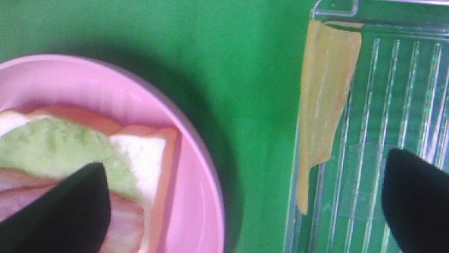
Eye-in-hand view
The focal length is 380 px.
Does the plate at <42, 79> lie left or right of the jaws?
Left
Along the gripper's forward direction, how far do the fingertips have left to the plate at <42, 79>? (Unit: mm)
146 millimeters
